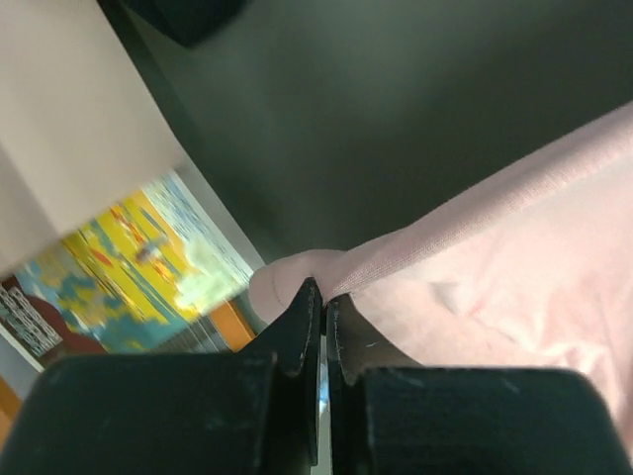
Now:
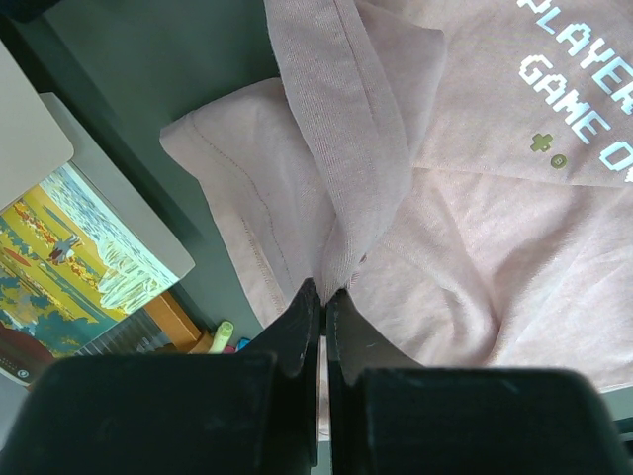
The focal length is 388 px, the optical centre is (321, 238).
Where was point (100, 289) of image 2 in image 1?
[179, 289]
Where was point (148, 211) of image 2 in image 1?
[230, 217]
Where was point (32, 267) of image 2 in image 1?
[114, 267]
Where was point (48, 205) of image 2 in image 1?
[146, 207]
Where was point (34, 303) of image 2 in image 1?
[106, 304]
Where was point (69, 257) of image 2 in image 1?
[155, 257]
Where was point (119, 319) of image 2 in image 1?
[190, 319]
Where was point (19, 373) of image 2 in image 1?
hidden
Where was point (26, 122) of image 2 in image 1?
[144, 131]
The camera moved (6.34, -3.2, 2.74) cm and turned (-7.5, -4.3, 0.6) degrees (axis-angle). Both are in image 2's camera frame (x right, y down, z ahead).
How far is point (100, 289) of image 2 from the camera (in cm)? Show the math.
Same point in image 1: (179, 289)
Lens distortion: small
Corrected for the turn = (179, 289) rotated by (7.5, 4.3, -0.6) degrees = (213, 239)
Shift in x = 213 − 100 = 113 px
Pixels from centre = 213 − 321 = -108 px
Depth = (focal length × move right − pixels from centre × move ahead) ÷ shift = (388 × 6.34 − (-108) × 2.74) ÷ 113 = (2459.92 − (-295.92)) ÷ 113 = 2755.84 ÷ 113 = 24.4 cm
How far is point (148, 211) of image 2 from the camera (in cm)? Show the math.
Same point in image 1: (230, 217)
Lens distortion: small
Corrected for the turn = (230, 217) rotated by (7.5, 4.3, -0.6) degrees = (259, 167)
Shift in x = 259 − 148 = 111 px
Pixels from centre = 259 − 321 = -62 px
Depth = (focal length × move right − pixels from centre × move ahead) ÷ shift = (388 × 6.34 − (-62) × 2.74) ÷ 111 = (2459.92 − (-169.88)) ÷ 111 = 2629.8 ÷ 111 = 23.7 cm
